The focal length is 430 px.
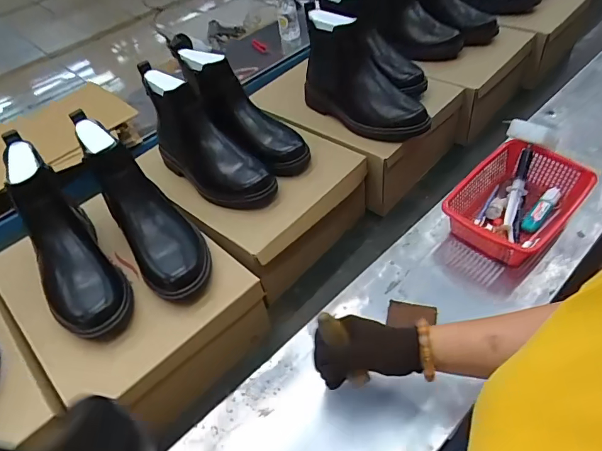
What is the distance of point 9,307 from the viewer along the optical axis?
0.58 meters

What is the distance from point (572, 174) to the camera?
70.1cm

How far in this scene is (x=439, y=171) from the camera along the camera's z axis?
826mm

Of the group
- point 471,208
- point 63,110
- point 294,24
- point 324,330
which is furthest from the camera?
point 294,24

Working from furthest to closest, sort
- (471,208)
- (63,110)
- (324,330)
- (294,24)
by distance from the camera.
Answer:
(294,24) > (63,110) > (471,208) > (324,330)

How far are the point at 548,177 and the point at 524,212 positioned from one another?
73 millimetres

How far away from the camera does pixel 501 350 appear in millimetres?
433

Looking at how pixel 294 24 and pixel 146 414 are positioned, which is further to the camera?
pixel 294 24

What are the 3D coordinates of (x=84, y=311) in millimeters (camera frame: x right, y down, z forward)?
(-254, 101, 506)

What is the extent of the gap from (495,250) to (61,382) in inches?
23.88

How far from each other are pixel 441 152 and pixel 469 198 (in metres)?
0.12

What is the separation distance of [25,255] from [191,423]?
0.34 meters

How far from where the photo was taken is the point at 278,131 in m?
0.69

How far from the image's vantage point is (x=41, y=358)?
0.52 m

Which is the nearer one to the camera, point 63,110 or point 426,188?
point 426,188

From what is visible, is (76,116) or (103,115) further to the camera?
(103,115)

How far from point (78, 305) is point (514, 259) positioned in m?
0.60

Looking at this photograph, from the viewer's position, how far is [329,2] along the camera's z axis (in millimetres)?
800

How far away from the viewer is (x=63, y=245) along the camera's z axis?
1.694 ft

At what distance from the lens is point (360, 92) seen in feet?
2.20

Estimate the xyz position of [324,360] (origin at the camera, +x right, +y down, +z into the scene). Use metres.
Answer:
(0.026, 0.151, 0.479)

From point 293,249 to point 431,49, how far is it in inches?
19.91

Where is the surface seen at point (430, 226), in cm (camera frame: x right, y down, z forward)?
(21.1, 0.2, 70.2)
